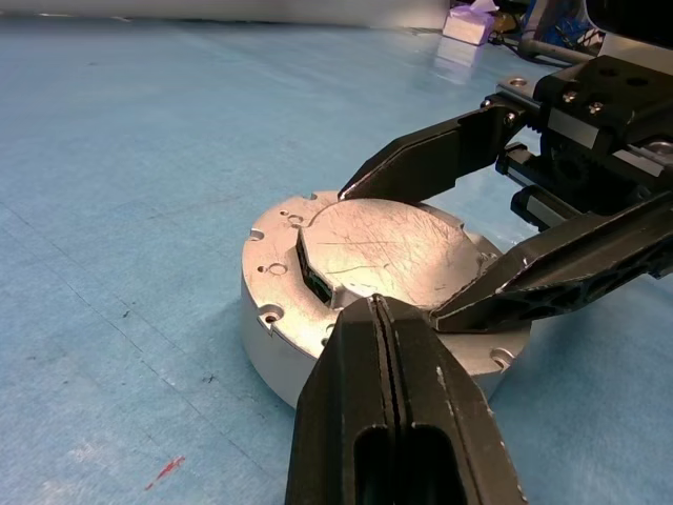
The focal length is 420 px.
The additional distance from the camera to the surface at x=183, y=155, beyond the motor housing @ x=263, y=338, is 13.6 centimetres.
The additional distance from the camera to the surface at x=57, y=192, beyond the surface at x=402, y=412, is 12.7 centimetres.
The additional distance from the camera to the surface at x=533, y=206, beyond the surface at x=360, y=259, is 3.7 centimetres.
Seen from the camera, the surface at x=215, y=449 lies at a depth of 11.1 centimetres.
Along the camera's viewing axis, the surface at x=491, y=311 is 10.5 centimetres out.
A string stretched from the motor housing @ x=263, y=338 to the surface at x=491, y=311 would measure 5.9 centimetres.
